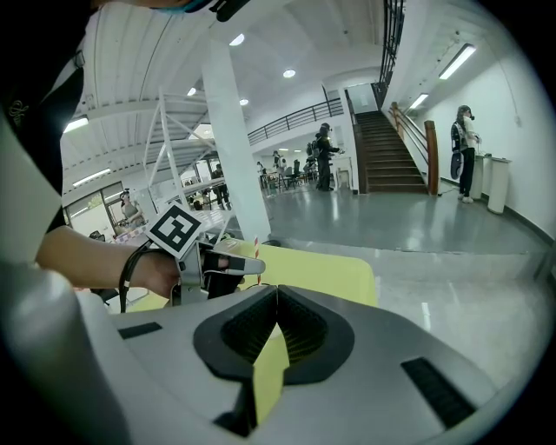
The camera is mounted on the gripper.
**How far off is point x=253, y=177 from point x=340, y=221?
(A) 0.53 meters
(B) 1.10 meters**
B

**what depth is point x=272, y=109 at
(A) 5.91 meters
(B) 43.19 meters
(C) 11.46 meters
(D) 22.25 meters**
A

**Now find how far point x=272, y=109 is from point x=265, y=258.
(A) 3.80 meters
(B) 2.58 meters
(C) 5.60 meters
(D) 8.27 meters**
D

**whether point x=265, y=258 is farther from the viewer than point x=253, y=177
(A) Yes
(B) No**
B

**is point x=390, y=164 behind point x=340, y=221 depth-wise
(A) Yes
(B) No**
A

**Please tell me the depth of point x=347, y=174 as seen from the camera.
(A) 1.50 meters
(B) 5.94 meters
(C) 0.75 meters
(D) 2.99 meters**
D

